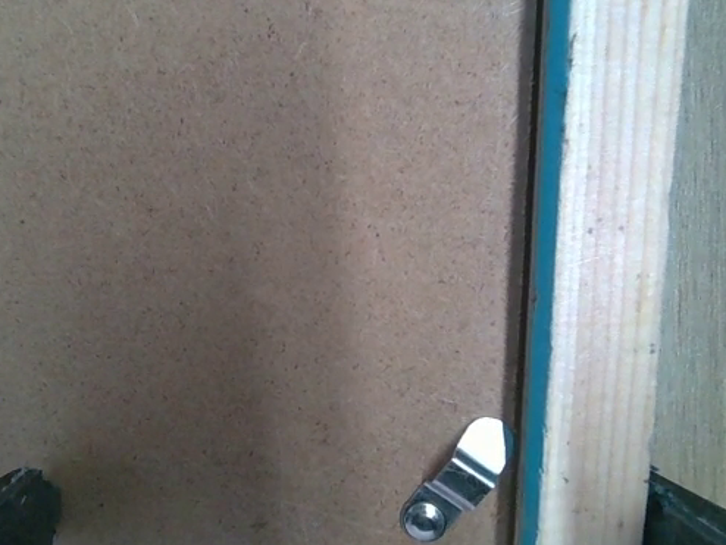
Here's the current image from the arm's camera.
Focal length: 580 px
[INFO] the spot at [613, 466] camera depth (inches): 3
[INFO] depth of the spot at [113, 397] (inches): 4
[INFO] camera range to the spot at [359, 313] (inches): 4
